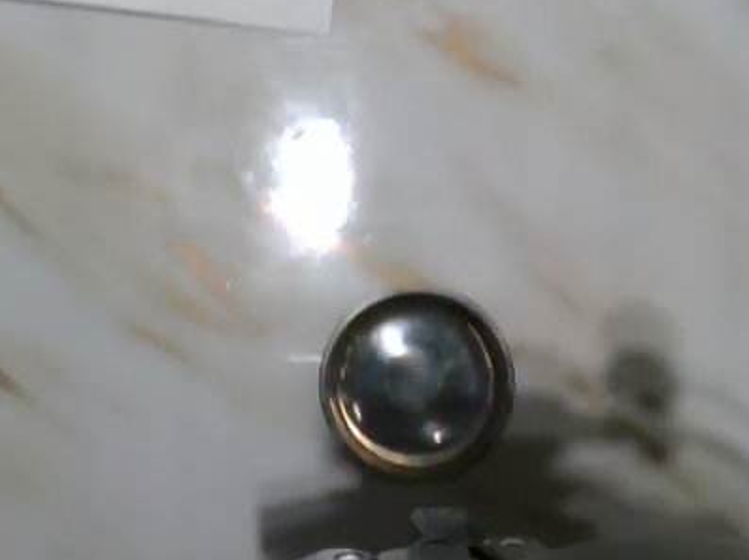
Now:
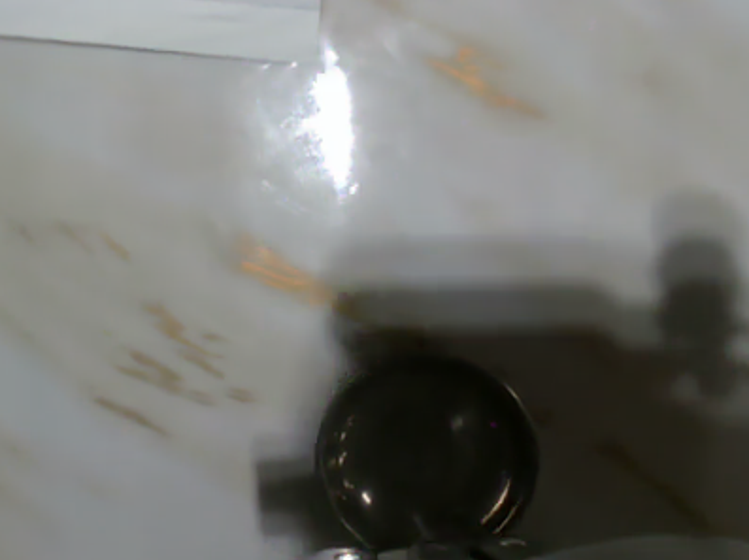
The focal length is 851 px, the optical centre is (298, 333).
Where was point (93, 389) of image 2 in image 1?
[127, 318]
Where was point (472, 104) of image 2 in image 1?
[467, 79]
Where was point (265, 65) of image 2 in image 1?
[290, 38]
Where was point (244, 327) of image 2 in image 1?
[263, 266]
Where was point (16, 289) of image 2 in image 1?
[64, 227]
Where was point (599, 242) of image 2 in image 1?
[575, 201]
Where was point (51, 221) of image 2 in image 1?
[100, 168]
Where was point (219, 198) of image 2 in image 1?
[247, 153]
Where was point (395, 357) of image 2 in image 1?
[395, 297]
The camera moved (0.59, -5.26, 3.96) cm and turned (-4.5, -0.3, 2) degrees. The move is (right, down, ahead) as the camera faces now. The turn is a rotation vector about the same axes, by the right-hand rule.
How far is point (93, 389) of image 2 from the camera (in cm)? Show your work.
Same point in image 1: (127, 318)
Lens distortion: small
Corrected for the turn = (127, 318) rotated by (4.5, 0.3, -2) degrees = (129, 257)
Shift in y = 257 - 389 = -132 px
Pixels from centre = 257 - 333 = -76 px
Depth = (focal length × move down - pixels from centre × move ahead) / shift = (851 × (-5.26) - (-76) × 3.96) / (-132) = (-4476.26 - (-300.96)) / (-132) = -4175.3 / (-132) = 31.6 cm
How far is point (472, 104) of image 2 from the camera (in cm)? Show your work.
Same point in image 1: (467, 79)
Lens distortion: small
Corrected for the turn = (467, 79) rotated by (4.5, 0.3, -2) degrees = (466, -2)
Shift in y = -2 - 104 = -106 px
Pixels from centre = -2 - 333 = -335 px
Depth = (focal length × move down - pixels from centre × move ahead) / shift = (851 × (-5.26) - (-335) × 3.96) / (-106) = (-4476.26 - (-1326.6)) / (-106) = -3149.66 / (-106) = 29.7 cm
